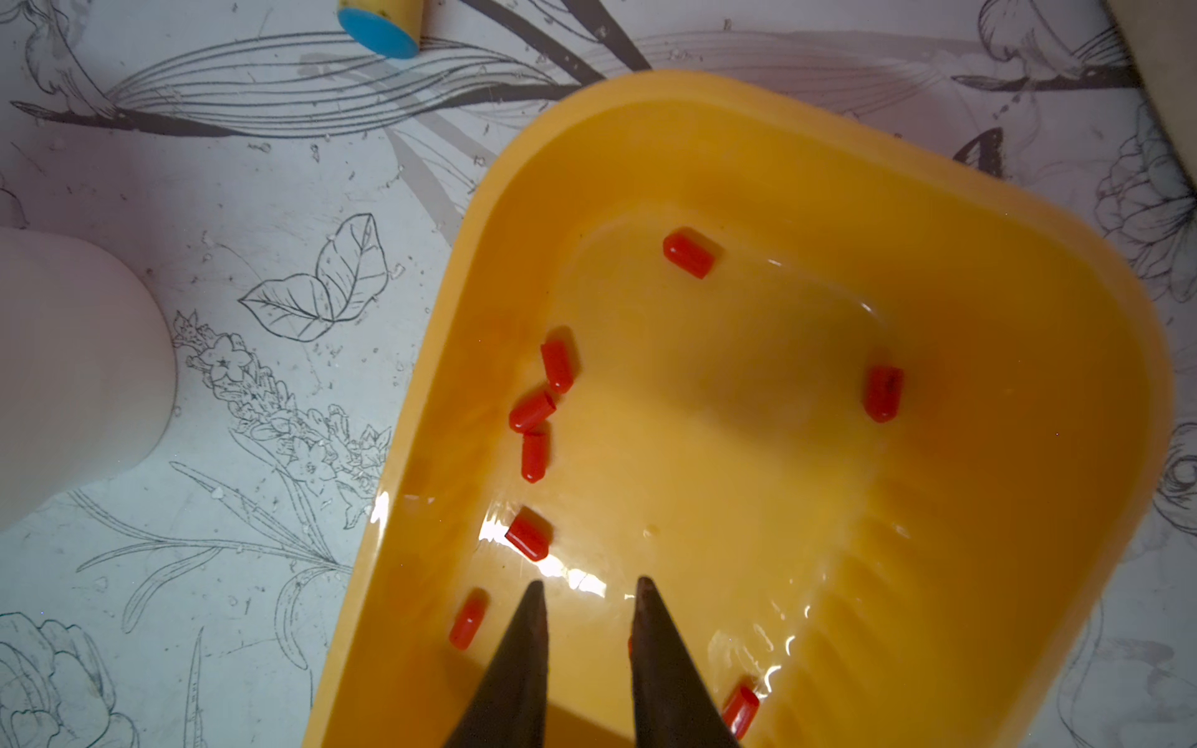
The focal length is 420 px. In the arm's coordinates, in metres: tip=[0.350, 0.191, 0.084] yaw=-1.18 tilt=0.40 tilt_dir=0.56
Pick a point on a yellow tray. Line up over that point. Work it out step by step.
Yellow tray: at (452, 388)
Where the gripper would land: (602, 489)
Offset right in the image ≈ -0.040 m
Offset up in the image ≈ 0.042 m
Image right, in the arm's axes = (cos(yaw), sin(yaw)) = (cos(-1.18), sin(-1.18)) = (0.381, -0.925)
Image up, in the arm's axes = (-sin(yaw), cos(yaw)) = (0.925, 0.381)
Move = offset right × image right + offset up × image up = -0.040 × (0.381, -0.925) + 0.042 × (0.925, 0.381) = (0.024, 0.053) m
New position = tip + move = (0.350, 0.191) + (0.024, 0.053) = (0.374, 0.244) m
Length of the move = √(0.024² + 0.053²) = 0.058 m
Already lined up (within 0.02 m)? 0.058 ≥ 0.02, so no
